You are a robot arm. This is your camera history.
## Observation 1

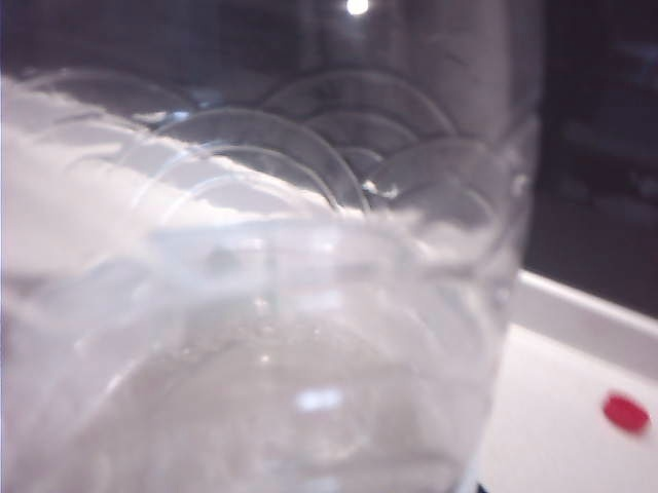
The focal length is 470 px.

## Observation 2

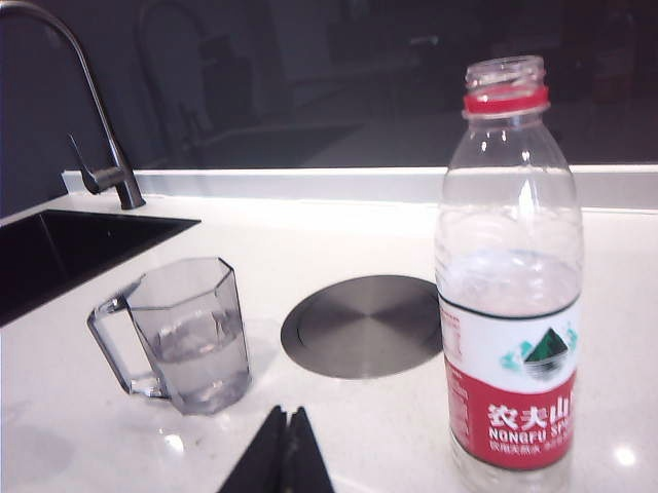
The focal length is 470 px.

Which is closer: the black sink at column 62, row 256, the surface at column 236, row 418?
surface at column 236, row 418
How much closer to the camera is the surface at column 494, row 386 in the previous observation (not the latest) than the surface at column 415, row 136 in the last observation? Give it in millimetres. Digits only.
324
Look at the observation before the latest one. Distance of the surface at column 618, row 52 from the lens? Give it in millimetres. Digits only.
411
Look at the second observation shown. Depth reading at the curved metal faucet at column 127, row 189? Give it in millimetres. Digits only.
1031
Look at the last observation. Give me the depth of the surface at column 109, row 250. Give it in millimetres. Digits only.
754
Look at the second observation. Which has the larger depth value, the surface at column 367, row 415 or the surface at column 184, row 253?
surface at column 184, row 253
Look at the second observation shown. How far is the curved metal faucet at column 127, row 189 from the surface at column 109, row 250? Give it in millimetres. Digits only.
321
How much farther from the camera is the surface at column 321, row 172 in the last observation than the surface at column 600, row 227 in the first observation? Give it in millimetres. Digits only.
333
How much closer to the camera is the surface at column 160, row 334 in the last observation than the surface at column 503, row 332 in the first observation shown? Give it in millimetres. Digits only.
148
